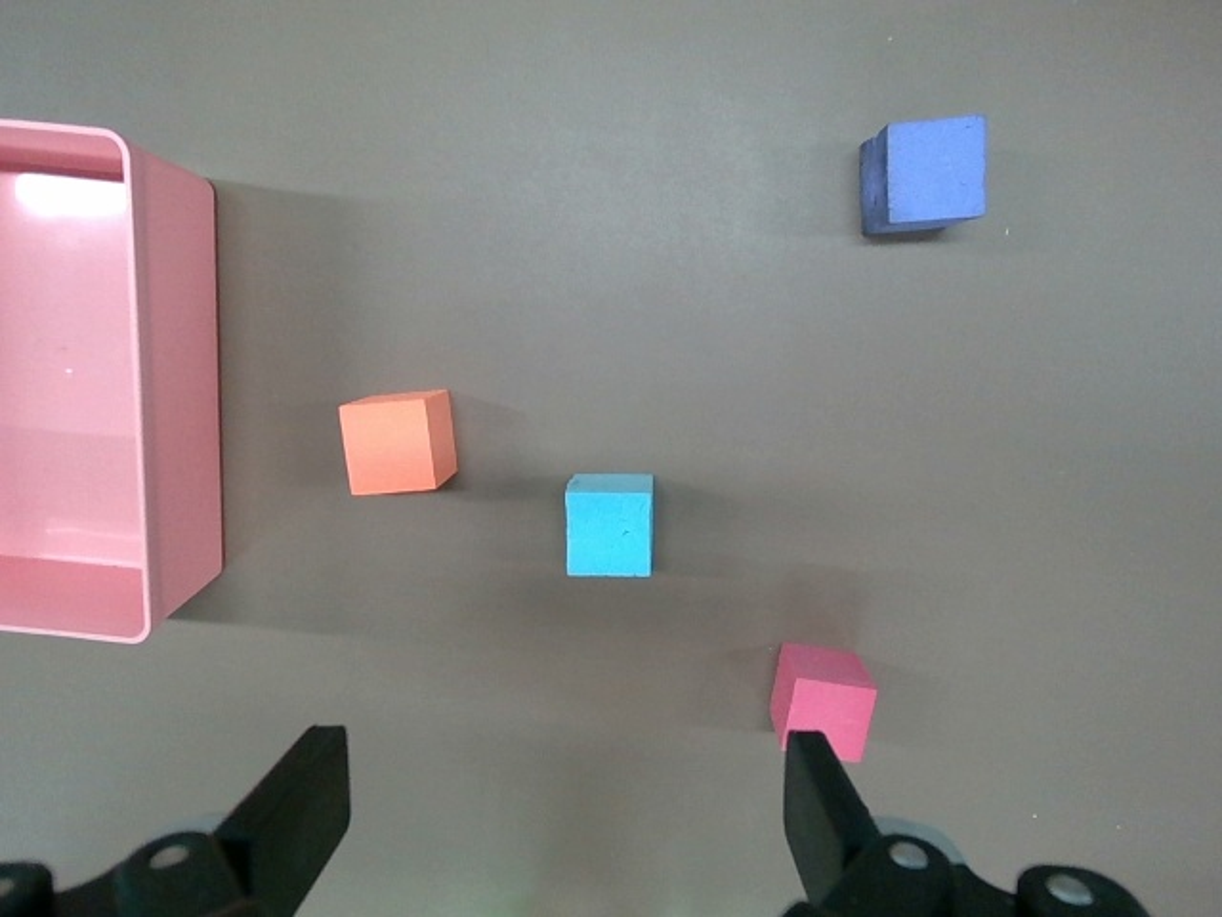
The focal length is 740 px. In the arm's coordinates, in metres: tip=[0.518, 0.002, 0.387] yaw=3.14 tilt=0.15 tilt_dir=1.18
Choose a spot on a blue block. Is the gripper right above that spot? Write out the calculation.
Blue block: at (923, 167)
Going straight down, the gripper lands at: (633, 429)
Offset right in the picture: about 0.182 m
Offset up in the picture: about 0.170 m
Picture right, in the arm's axes = (cos(yaw), sin(yaw)) = (cos(3.14), sin(3.14)) = (-1.000, 0.002)
Picture up, in the arm's axes = (-sin(yaw), cos(yaw)) = (-0.002, -1.000)
Move = offset right * picture right + offset up * picture up = 0.182 * (-1.000, 0.002) + 0.170 * (-0.002, -1.000) = (-0.182, -0.170) m
Target = tip + move = (0.518, 0.002) + (-0.182, -0.170) = (0.336, -0.168) m
Length of the move = sqrt((-0.182)^2 + (-0.170)^2) = 0.249 m
Lined up (within 0.02 m)? 0.249 >= 0.02, so no
